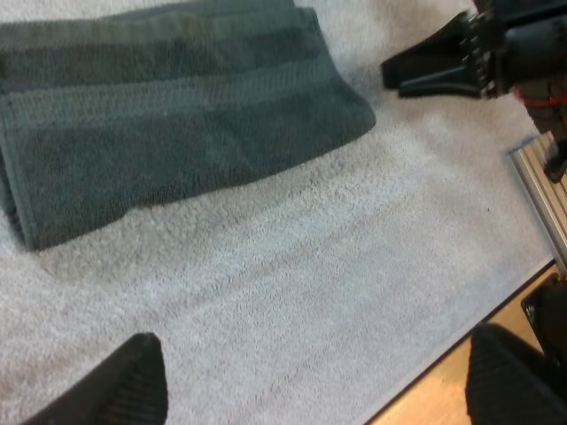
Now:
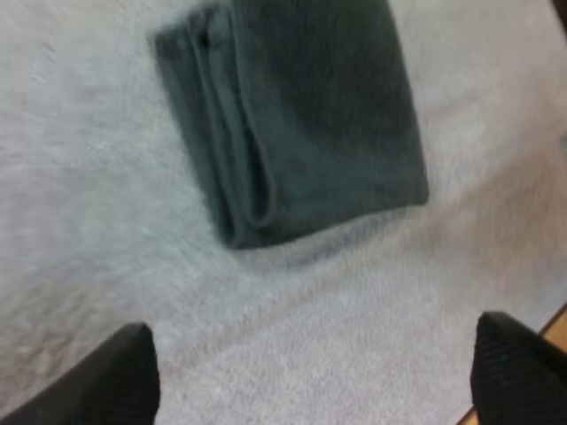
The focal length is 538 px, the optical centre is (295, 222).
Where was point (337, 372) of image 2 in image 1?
[291, 326]
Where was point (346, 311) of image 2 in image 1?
[300, 278]
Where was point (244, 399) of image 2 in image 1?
[212, 340]
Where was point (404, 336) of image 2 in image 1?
[351, 302]
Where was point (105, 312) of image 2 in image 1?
[102, 266]
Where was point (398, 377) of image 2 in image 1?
[346, 334]
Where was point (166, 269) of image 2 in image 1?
[149, 237]
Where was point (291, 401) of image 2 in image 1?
[252, 345]
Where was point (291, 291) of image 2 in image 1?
[252, 260]
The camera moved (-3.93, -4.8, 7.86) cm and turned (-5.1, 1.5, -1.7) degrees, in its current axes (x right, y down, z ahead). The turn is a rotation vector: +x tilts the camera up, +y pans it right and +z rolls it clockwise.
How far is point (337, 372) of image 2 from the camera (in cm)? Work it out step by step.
Match in image 1: (291, 326)
Lens distortion: small
Without the rotation = (291, 326) rotated by (5.1, -1.5, 1.7) degrees = (275, 277)
Disparity in y = 277 - 372 = -95 px
Pixels from centre = 277 - 222 = 55 px
Depth = (focal length * move down - pixels from centre * move ahead) / disparity = (538 * (-4.8) - 55 * 7.86) / (-95) = (-2582.4 - 432.3) / (-95) = -3014.7 / (-95) = 31.7 cm
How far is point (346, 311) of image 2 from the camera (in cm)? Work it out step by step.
Match in image 1: (300, 278)
Lens distortion: small
Without the rotation = (300, 278) rotated by (5.1, -1.5, 1.7) degrees = (285, 230)
Disparity in y = 230 - 311 = -81 px
Pixels from centre = 230 - 222 = 8 px
Depth = (focal length * move down - pixels from centre * move ahead) / disparity = (538 * (-4.8) - 8 * 7.86) / (-81) = (-2582.4 - 62.88) / (-81) = -2645.28 / (-81) = 32.7 cm
